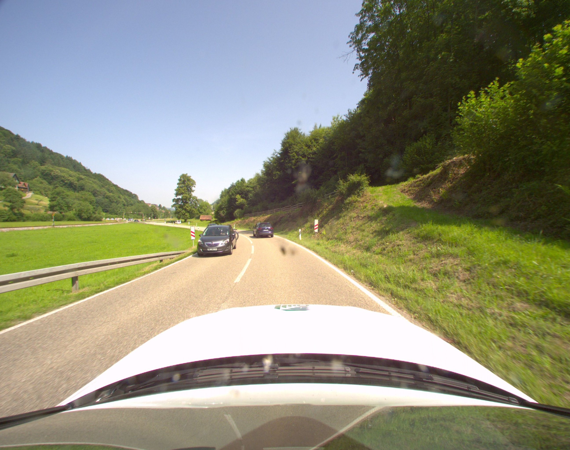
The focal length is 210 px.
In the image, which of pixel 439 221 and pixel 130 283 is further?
pixel 439 221

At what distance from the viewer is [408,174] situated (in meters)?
20.6

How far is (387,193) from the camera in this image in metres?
15.2

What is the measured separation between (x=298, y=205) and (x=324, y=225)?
72.5 feet

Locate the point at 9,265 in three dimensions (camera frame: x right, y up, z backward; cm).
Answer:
(-2219, -330, -1694)

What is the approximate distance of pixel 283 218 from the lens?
35147 millimetres

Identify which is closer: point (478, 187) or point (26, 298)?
point (478, 187)

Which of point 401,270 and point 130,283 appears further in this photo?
point 130,283

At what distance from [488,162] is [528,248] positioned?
5.62 metres

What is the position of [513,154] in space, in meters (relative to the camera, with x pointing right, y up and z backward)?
(7.13, 2.18, -6.76)

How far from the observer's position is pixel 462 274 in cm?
418

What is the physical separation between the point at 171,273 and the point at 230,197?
72851 mm

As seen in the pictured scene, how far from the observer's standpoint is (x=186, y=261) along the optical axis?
949 centimetres

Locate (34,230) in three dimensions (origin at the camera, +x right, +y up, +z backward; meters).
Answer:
(-70.33, -1.75, -58.94)

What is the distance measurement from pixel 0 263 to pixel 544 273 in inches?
1249

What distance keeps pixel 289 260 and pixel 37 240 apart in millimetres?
47173

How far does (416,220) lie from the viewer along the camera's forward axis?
7555 millimetres

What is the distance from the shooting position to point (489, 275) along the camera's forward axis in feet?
12.4

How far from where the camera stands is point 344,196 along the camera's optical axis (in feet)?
61.5

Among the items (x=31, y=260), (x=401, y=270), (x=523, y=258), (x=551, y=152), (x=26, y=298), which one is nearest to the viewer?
(x=523, y=258)

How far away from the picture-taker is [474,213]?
7.36 metres

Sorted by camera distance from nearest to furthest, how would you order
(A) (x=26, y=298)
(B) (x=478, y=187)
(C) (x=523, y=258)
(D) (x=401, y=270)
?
(C) (x=523, y=258) < (D) (x=401, y=270) < (B) (x=478, y=187) < (A) (x=26, y=298)

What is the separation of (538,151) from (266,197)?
6306cm
